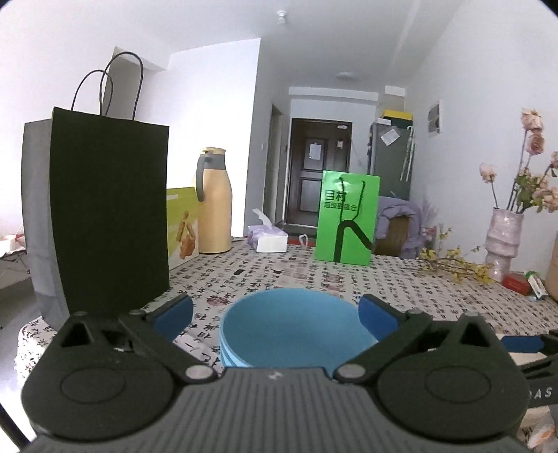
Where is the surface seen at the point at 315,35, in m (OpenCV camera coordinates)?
(0.487, -2.468, 2.562)

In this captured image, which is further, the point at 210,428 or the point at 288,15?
the point at 288,15

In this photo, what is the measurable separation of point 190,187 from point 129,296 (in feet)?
1.270

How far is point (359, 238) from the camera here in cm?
80.1

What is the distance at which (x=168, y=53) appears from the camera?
9.851ft

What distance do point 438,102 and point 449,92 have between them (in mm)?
318

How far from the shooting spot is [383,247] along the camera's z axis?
56.55 inches

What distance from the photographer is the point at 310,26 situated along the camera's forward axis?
2361 millimetres

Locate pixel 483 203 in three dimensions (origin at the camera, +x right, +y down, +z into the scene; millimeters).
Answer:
(1394, -192, 1342)

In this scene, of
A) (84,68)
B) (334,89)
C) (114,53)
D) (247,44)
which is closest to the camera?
(84,68)

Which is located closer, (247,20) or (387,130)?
(247,20)

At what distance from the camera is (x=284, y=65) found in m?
3.628

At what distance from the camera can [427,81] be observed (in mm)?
2346

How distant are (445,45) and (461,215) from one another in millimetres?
1729

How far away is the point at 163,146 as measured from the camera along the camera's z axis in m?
0.459

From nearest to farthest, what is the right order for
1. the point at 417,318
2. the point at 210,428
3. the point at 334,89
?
1. the point at 210,428
2. the point at 417,318
3. the point at 334,89

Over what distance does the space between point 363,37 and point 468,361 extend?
3496mm

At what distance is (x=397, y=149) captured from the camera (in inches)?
123.67

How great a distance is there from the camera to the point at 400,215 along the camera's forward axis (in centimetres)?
140.9

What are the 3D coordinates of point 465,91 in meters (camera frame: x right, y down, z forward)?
(1.534, -1.145, 1.462)

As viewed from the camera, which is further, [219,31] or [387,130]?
[387,130]

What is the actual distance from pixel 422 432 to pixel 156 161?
0.520 meters

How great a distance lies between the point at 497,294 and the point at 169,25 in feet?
12.724
